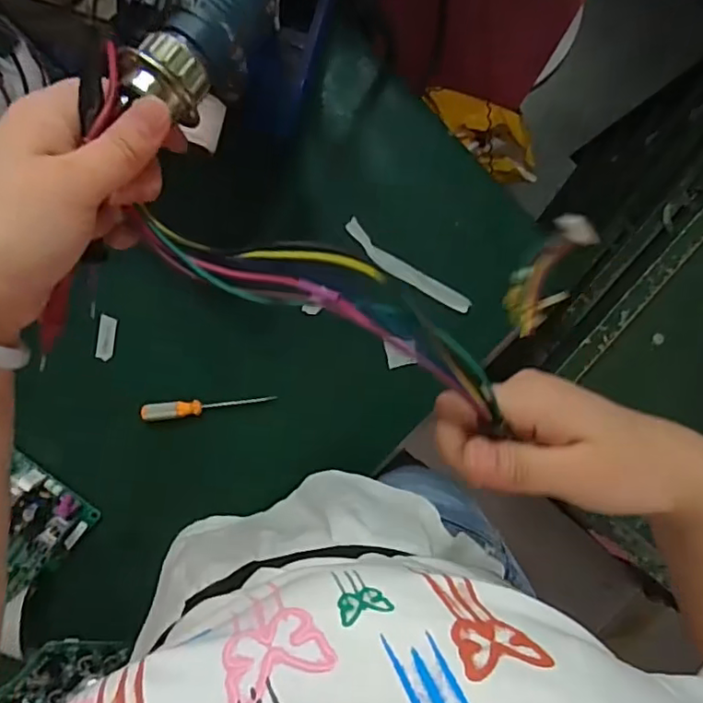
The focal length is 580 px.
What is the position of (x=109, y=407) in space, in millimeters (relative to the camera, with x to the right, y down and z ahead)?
(-234, 54, 566)

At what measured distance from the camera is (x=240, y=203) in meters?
0.59

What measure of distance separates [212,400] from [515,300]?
0.968 ft

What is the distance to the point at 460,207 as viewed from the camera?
22.13 inches

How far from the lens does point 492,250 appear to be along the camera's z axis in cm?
56.4

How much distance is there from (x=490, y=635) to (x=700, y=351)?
1.373 feet

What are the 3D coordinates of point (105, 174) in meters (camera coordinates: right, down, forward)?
(-0.102, -0.074, 0.246)

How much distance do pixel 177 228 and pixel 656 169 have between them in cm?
54.9

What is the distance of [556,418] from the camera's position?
10.39 inches

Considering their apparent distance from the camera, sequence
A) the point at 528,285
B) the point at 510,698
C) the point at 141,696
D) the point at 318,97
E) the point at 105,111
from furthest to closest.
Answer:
1. the point at 318,97
2. the point at 528,285
3. the point at 105,111
4. the point at 141,696
5. the point at 510,698

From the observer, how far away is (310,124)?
53.9cm

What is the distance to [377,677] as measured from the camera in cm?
21.5

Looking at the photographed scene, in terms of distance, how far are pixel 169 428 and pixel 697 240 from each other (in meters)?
0.51

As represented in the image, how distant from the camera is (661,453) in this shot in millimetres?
263

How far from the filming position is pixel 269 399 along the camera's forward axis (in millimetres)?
562

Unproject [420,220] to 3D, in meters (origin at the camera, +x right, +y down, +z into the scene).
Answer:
(0.066, -0.125, 0.562)

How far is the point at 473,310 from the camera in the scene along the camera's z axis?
559 millimetres

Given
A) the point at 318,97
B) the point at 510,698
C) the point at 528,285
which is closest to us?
the point at 510,698

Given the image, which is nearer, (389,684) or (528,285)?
(389,684)

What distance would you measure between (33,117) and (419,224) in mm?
379

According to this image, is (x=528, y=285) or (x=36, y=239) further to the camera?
(x=528, y=285)

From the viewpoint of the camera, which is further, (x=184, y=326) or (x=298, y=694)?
(x=184, y=326)

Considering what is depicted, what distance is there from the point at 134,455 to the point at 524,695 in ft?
1.49
